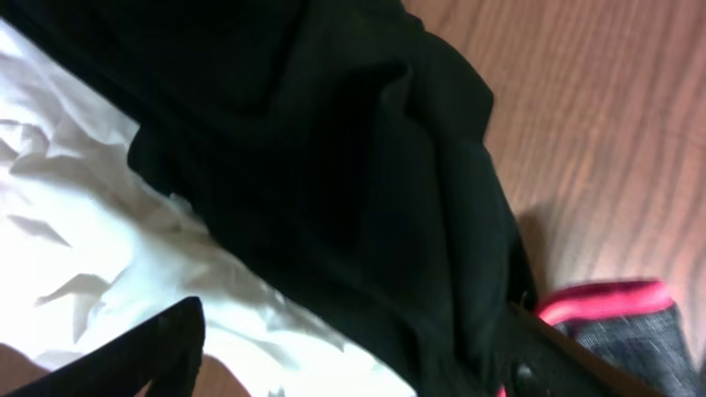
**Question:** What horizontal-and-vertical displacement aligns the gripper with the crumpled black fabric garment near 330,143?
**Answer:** left: 1.0 cm, up: 2.2 cm

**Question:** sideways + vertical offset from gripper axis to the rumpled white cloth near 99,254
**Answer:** left: 12.0 cm, down: 2.4 cm

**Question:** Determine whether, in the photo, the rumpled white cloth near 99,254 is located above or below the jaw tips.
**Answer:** above

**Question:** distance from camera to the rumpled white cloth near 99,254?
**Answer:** 16.9 cm

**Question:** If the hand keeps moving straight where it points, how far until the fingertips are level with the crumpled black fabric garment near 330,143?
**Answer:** 9.9 cm

